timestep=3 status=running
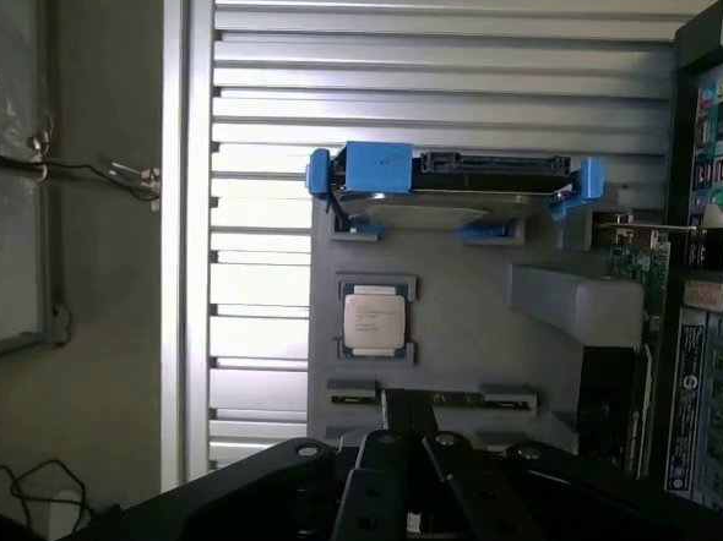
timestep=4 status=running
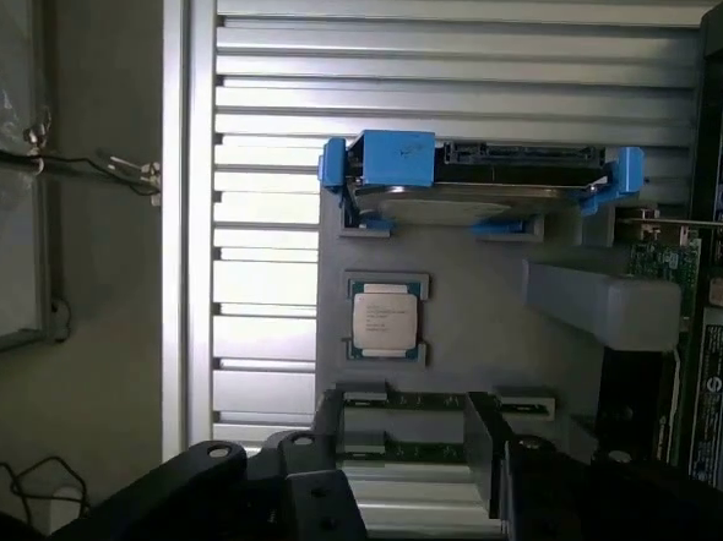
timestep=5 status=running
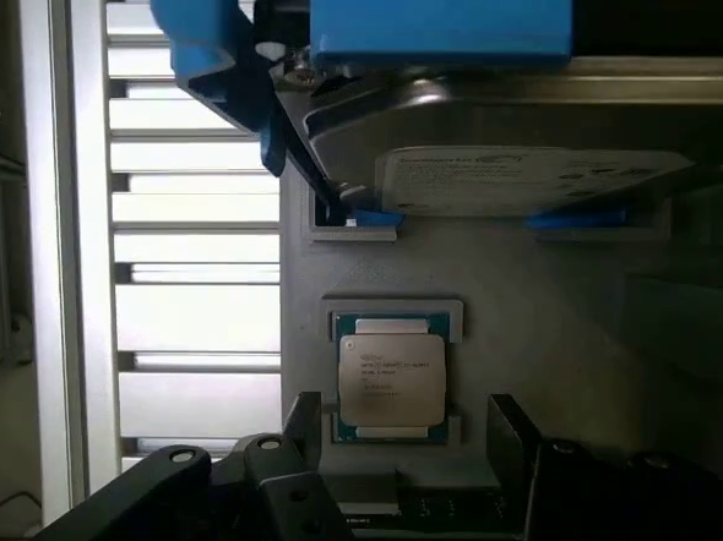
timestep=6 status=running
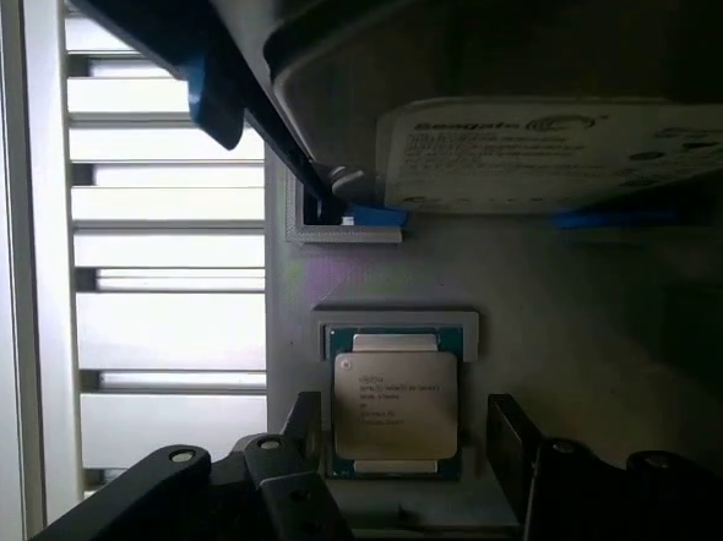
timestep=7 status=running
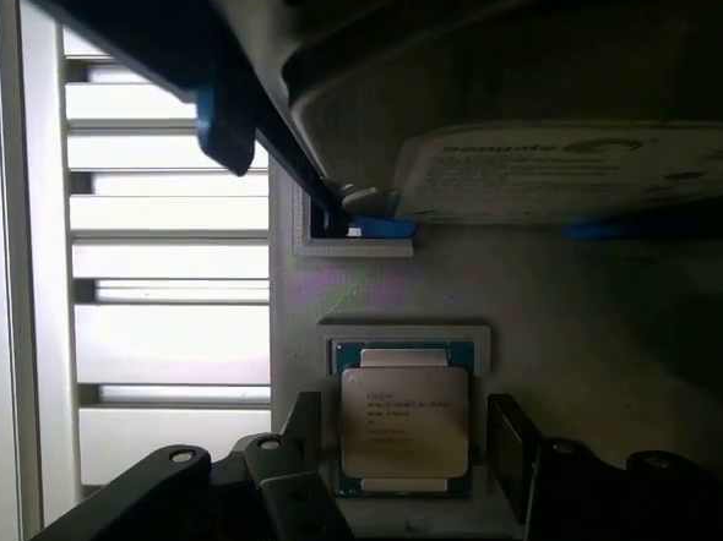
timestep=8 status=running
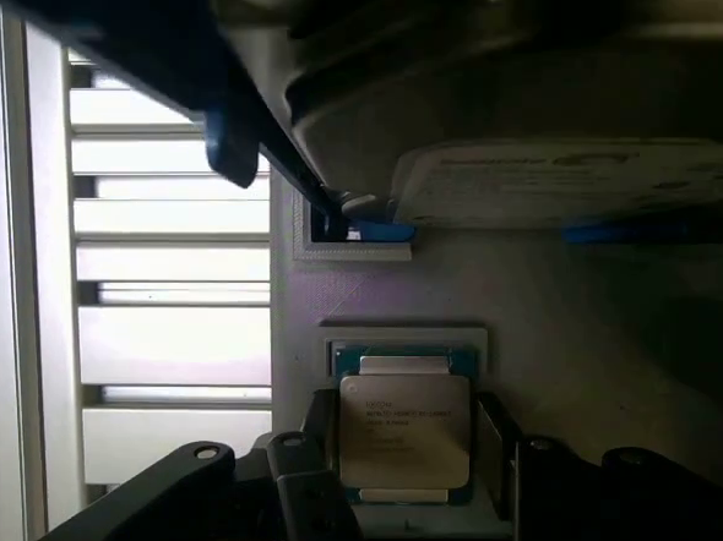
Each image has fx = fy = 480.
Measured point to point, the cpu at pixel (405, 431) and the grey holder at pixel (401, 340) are 0.031 m apart.
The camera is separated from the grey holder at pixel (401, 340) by 0.163 m.
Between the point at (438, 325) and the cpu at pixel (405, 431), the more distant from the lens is the point at (438, 325).
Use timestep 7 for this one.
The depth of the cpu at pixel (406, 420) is 0.158 m.
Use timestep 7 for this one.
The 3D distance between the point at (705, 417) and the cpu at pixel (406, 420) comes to 0.107 m.
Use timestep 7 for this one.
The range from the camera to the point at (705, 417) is 0.167 m.
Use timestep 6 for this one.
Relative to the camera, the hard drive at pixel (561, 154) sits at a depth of 0.075 m.
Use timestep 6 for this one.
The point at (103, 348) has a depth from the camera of 0.186 m.
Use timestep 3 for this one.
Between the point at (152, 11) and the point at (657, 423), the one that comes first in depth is the point at (657, 423).
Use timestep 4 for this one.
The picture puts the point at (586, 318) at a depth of 0.222 m.
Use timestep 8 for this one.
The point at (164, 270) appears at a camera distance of 0.181 m.
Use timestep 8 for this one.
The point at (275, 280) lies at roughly 0.172 m from the camera.
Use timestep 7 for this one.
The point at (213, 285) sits 0.177 m from the camera.
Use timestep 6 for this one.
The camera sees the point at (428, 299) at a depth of 0.173 m.
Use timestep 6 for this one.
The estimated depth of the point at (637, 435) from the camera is 0.174 m.
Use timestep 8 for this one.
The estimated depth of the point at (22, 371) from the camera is 0.185 m.
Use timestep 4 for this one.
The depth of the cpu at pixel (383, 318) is 0.320 m.
